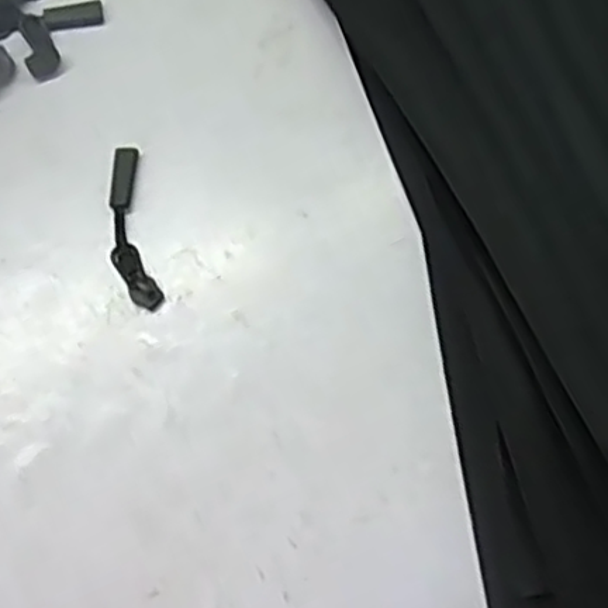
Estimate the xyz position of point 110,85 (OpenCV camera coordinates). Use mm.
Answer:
(-77, -87, 343)

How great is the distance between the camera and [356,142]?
13.76 inches

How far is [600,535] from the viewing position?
0.314 m

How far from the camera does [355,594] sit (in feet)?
1.024

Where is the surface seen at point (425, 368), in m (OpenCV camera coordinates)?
(0.044, 0.024, 0.332)

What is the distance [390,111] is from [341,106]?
2.0 centimetres

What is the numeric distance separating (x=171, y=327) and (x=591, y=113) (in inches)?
7.18

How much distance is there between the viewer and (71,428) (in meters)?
0.316

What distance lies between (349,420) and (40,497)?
0.116 metres

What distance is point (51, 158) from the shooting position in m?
0.333

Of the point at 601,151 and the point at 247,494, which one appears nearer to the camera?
the point at 247,494

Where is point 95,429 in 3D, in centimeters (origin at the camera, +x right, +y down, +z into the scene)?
(-7.7, 4.6, 31.8)

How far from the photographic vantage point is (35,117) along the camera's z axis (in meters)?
0.336

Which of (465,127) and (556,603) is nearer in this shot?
(556,603)

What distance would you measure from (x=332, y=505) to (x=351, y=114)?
15.1 cm

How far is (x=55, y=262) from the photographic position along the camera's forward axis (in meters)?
0.326

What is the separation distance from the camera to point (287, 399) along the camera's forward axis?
327 mm

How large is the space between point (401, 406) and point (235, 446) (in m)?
0.063

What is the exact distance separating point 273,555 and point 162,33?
0.207m

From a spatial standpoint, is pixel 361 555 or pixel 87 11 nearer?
pixel 361 555

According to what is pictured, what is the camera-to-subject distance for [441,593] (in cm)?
31.6
